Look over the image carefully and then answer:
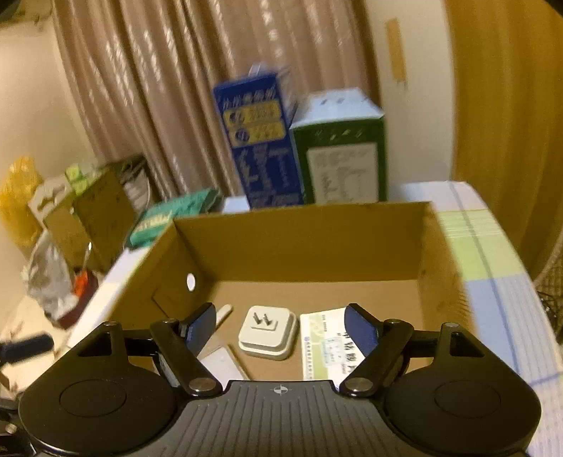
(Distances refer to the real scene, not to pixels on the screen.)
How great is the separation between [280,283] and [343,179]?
173 millimetres

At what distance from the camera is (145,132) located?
1.303 m

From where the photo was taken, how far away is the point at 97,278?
3.114 ft

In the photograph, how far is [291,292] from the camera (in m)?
0.364

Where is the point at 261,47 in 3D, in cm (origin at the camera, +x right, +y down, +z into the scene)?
(-9.5, -87.5, 107.0)

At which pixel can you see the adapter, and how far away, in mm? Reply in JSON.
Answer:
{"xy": [268, 332], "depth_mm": 288}

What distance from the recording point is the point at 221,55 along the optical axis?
1100 millimetres

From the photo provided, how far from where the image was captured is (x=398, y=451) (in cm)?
3.1

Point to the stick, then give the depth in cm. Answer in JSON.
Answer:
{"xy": [224, 312], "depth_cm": 35.5}

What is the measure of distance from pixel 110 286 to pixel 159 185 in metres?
1.171

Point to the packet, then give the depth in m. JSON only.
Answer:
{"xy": [324, 339], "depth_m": 0.271}

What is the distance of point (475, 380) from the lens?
0.044 meters

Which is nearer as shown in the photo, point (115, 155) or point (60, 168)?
point (60, 168)

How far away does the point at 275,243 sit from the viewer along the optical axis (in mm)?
336

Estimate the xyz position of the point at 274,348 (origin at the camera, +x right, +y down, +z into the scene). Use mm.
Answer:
(-8, 132, 275)

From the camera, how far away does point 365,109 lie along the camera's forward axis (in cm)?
34.1

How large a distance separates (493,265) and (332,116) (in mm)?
326

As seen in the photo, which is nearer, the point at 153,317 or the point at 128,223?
the point at 153,317

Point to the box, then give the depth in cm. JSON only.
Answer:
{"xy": [302, 240], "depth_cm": 32.4}

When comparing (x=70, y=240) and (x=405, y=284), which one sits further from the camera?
(x=70, y=240)

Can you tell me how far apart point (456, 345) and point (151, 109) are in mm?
1589
